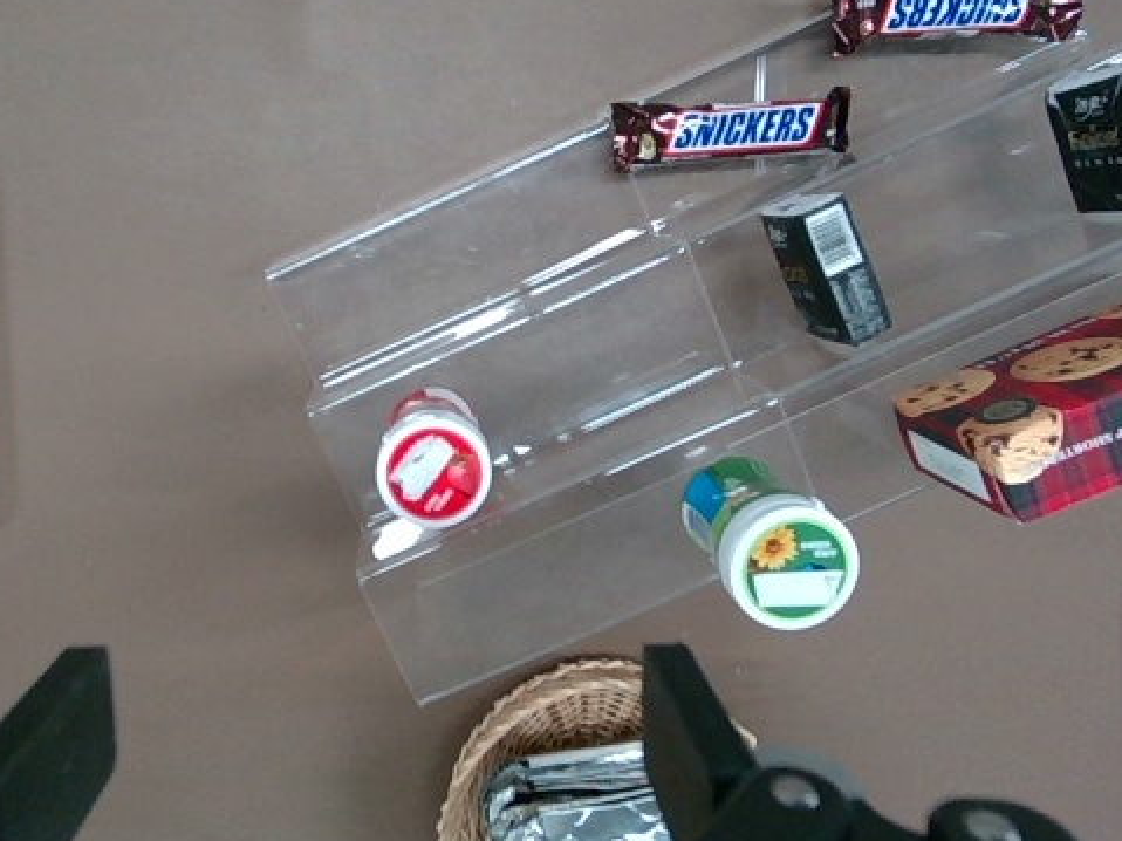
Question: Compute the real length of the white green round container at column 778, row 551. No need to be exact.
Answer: 8 cm

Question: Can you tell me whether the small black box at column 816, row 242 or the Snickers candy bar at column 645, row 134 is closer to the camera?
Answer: The small black box

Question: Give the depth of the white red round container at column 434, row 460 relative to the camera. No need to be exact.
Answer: 40 cm

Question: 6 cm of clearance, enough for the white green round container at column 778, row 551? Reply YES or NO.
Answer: YES

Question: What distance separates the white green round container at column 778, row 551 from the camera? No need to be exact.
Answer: 35 cm

